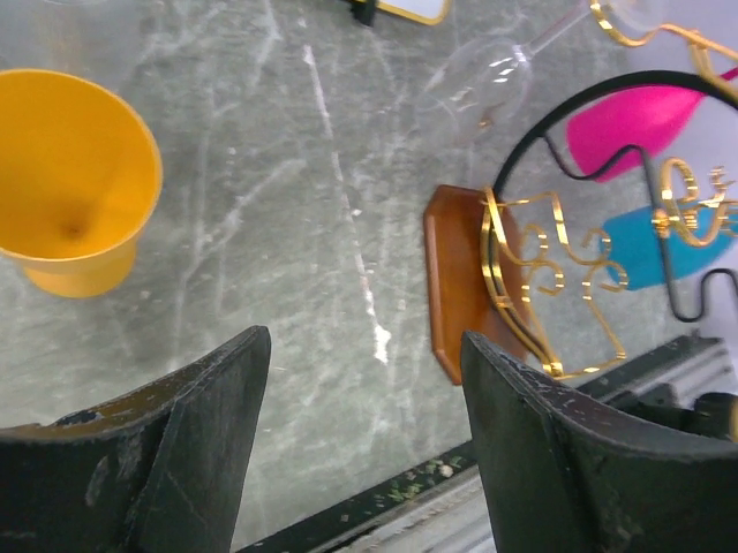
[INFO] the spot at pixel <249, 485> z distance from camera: 359 millimeters
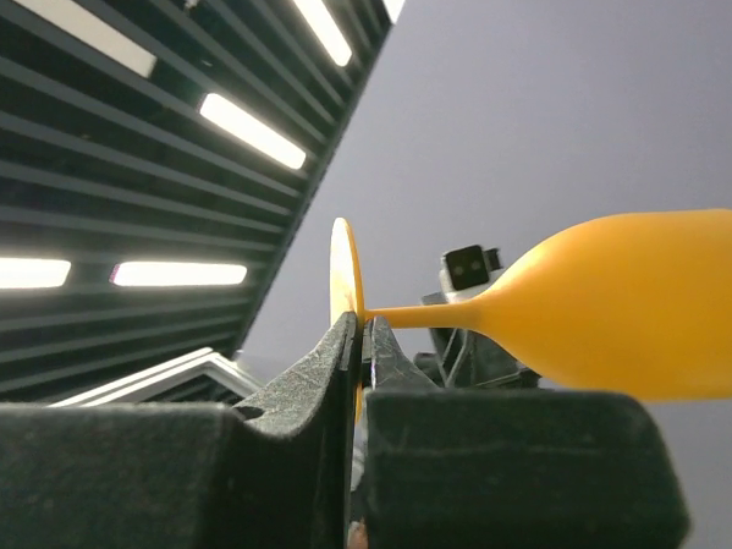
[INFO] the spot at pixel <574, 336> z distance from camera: 175 millimeters
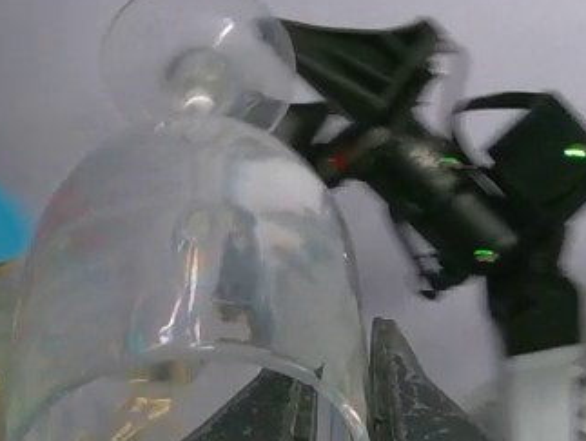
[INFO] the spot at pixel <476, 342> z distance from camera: 837 millimeters
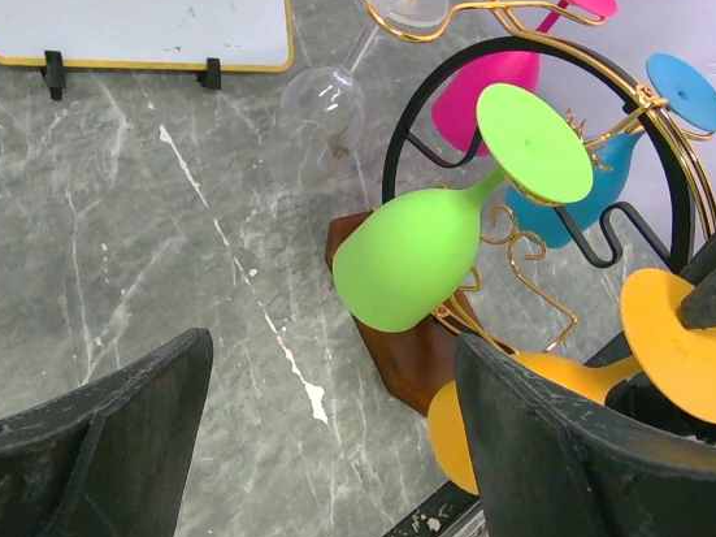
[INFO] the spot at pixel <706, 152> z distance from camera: 724 millimeters
